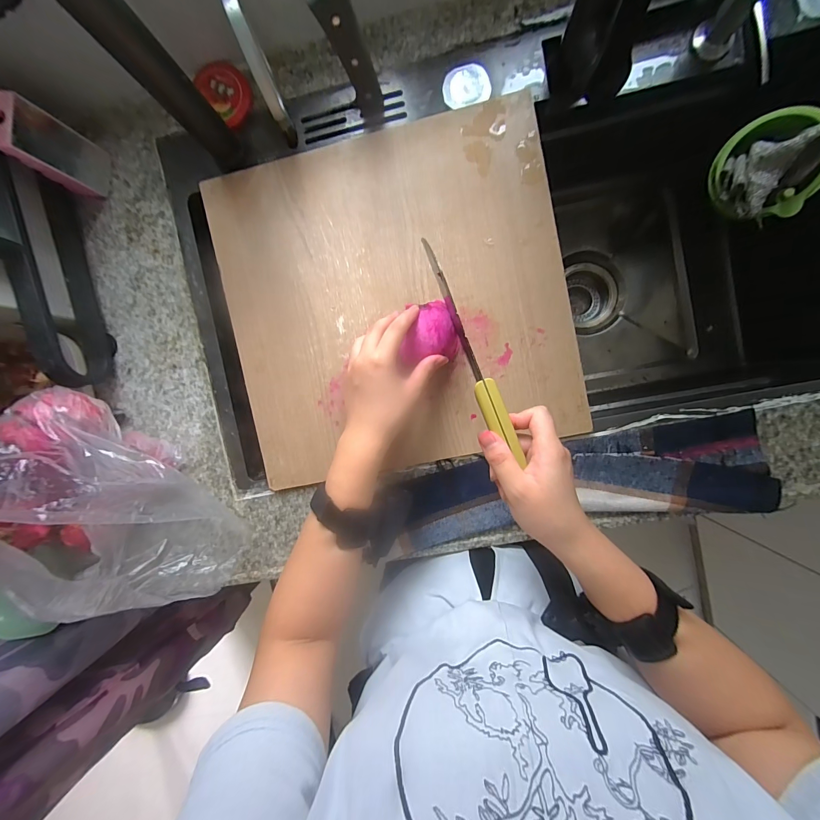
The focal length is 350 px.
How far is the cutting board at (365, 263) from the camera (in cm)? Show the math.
Endpoints: (362, 135), (438, 459)
True size ≈ 38.8 cm
Size in pixels = √((438 − 362)² + (459 − 135)²) = 333 px
Distance from the camera = focal length × true size / size in pixels = 350 × 38.8 / 333 = 40.8 cm
